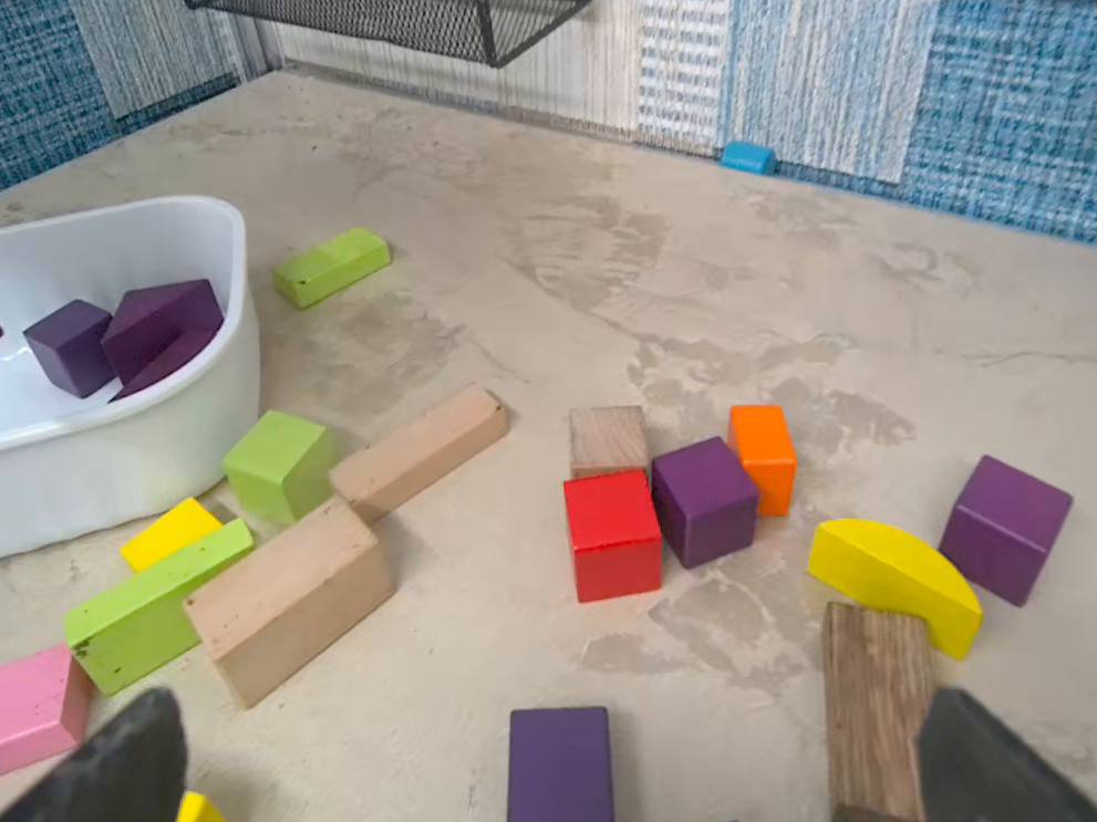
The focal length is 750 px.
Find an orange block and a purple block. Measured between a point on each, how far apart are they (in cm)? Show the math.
Orange block: at (762, 444), depth ≈ 28.3 cm
Purple block: at (556, 738), depth ≈ 21.9 cm
Difference across the image ≈ 10.6 cm
Depth difference = 28.3 - 21.9 = 6.4 cm
Total distance = sqrt(difference across the image^2 + depth difference^2) = sqrt(10.6^2 + 6.4^2) = 12.4 cm
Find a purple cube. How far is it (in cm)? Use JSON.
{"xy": [1005, 517], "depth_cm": 25.0}
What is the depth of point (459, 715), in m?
0.243
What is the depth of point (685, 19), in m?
0.531
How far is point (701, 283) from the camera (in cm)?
41.5
